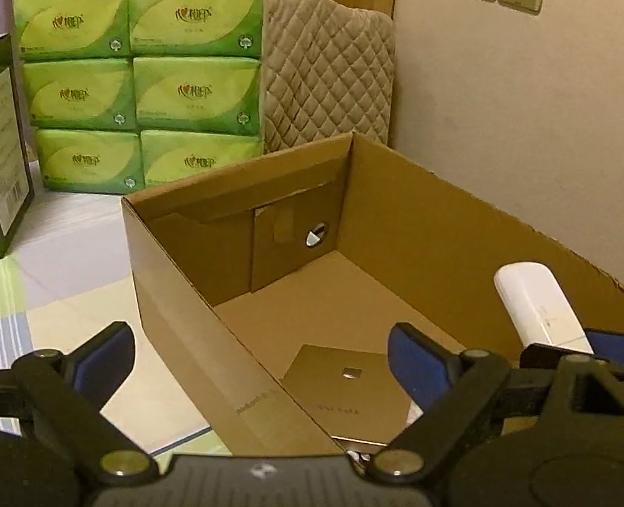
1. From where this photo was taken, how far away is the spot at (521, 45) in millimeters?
Seen from the camera, the spot at (521, 45) lies at a depth of 676 mm.
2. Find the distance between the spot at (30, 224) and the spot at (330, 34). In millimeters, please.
The estimated distance from the spot at (330, 34) to the spot at (30, 224) is 531 mm.
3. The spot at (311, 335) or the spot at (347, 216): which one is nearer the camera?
Depth-wise, of the spot at (311, 335) and the spot at (347, 216), the nearer is the spot at (311, 335).
